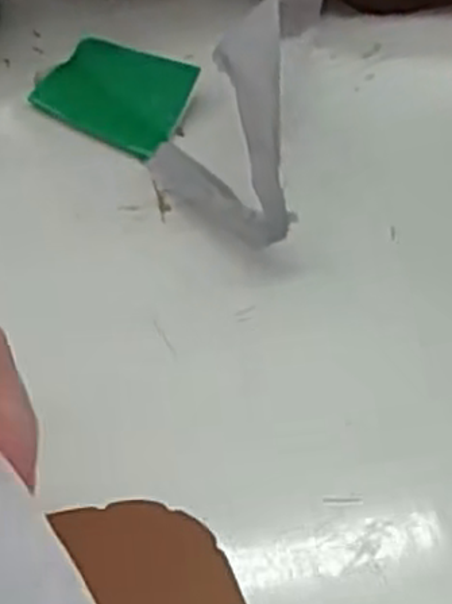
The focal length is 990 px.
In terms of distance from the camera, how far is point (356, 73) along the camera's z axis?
0.430 m

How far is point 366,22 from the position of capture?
44.7 centimetres

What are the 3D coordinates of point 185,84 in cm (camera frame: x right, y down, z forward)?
(-1.7, -8.6, 40.4)

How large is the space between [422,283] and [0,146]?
0.569 ft

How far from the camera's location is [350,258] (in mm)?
376

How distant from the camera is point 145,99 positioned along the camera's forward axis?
0.403 metres

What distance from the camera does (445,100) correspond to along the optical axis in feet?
1.380

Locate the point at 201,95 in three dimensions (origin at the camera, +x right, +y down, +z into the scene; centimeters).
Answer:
(-1.1, -8.3, 41.1)

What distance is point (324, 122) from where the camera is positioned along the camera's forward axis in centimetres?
41.9

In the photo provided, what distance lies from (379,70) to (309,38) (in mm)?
35

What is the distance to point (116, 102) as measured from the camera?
0.406 metres

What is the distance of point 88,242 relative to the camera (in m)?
0.377

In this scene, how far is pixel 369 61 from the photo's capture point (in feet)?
1.424

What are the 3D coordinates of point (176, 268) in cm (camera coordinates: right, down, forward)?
(-1.9, -1.2, 37.2)

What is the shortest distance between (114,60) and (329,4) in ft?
0.326
